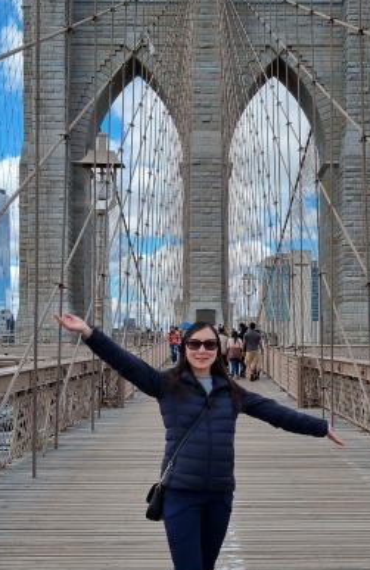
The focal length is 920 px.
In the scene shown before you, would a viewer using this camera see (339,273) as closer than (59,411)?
No

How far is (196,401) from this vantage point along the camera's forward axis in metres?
2.44

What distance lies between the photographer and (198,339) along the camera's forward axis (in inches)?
97.7

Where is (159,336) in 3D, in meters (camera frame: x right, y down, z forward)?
(-0.54, 1.10, 19.72)

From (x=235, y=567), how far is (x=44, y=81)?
2109 centimetres

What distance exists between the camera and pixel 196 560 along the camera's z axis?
2344 millimetres

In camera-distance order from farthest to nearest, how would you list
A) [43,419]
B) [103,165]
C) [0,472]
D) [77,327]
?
1. [103,165]
2. [43,419]
3. [0,472]
4. [77,327]

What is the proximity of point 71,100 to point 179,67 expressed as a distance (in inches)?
128

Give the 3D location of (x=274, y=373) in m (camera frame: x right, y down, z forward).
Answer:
(1.50, 1.47, 15.39)

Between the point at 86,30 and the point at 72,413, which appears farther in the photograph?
the point at 86,30

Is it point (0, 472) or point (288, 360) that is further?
point (288, 360)

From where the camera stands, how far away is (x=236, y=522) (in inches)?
171

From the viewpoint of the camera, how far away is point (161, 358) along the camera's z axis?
57.4ft

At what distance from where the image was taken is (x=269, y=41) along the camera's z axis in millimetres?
24649

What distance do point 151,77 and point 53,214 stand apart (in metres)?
4.49

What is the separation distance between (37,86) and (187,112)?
647 inches

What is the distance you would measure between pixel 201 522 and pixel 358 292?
20561 millimetres

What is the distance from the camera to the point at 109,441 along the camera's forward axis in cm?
769

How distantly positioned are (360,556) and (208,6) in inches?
823

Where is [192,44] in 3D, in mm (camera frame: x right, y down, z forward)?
(177, -5753, 22001)

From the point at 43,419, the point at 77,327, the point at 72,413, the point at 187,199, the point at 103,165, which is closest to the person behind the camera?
the point at 77,327

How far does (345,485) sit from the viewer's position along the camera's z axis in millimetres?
5393

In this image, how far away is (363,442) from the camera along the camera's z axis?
293 inches
